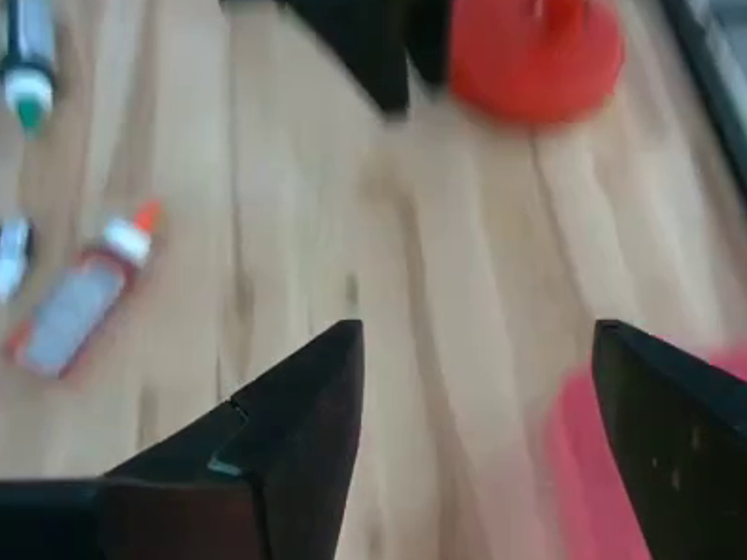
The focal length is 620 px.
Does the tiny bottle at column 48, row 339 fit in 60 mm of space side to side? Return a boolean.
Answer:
True
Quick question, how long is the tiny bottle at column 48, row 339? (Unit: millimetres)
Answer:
115
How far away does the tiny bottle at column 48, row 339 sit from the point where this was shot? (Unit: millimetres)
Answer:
333
